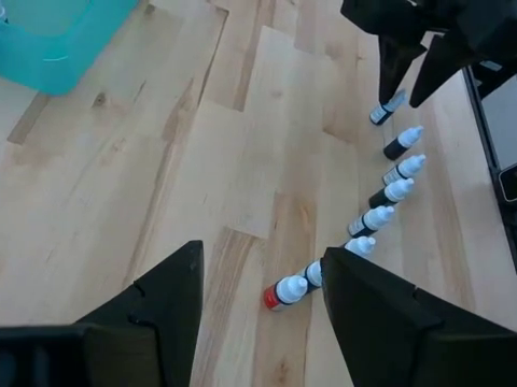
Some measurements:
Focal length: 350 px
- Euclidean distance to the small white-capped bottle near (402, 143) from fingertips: 12 inches
